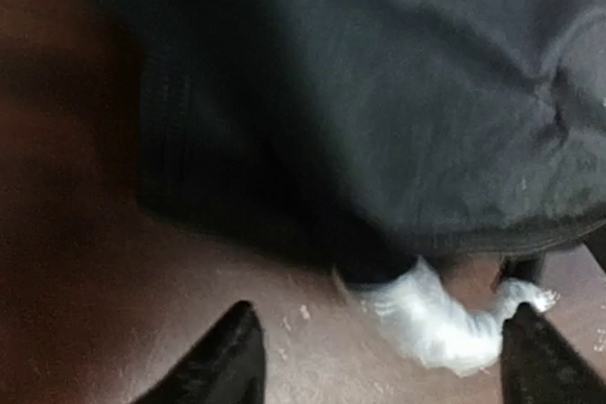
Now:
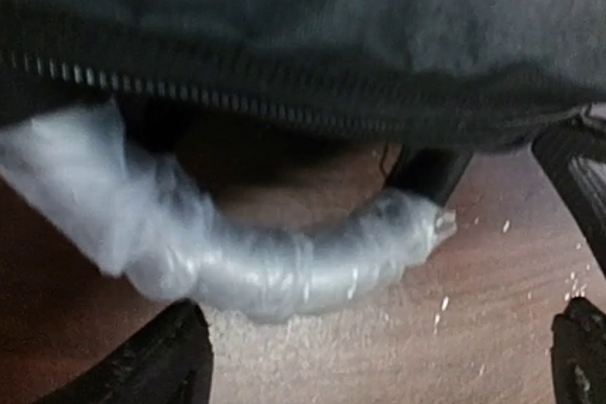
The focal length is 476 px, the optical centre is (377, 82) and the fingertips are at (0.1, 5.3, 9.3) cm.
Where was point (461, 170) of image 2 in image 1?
[544, 261]
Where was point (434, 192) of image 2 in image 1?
[535, 279]
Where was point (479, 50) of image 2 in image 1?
[585, 201]
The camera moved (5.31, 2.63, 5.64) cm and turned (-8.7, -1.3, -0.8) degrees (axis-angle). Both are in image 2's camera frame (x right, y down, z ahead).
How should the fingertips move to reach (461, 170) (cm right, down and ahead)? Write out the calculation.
Match in image 1: (544, 261)
Lens distortion: too large to triangulate
Depth by eye: about 13.2 cm
Right of the camera = (x - centre x) * depth / focal length = (461 - 377) * 13.2 / 476 = 2.3 cm
Down from the camera = (y - centre y) * depth / focal length = (170 - 82) * 13.2 / 476 = 2.4 cm
From the fingertips = (right, down, depth) - fingertips = (2.3, 2.4, 13.2) - (0.1, 5.3, 9.3) = (2.2, -2.9, 3.9) cm
Between the fingers? no
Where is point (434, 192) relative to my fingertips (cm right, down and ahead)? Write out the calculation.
Match in image 1: (535, 279)
Lens distortion: too large to triangulate
Depth by eye: about 12.0 cm
Right of the camera = (x - centre x) * depth / focal length = (434 - 377) * 12.0 / 476 = 1.4 cm
Down from the camera = (y - centre y) * depth / focal length = (192 - 82) * 12.0 / 476 = 2.8 cm
From the fingertips = (right, down, depth) - fingertips = (1.4, 2.8, 12.0) - (0.1, 5.3, 9.3) = (1.3, -2.5, 2.7) cm
Between the fingers? no
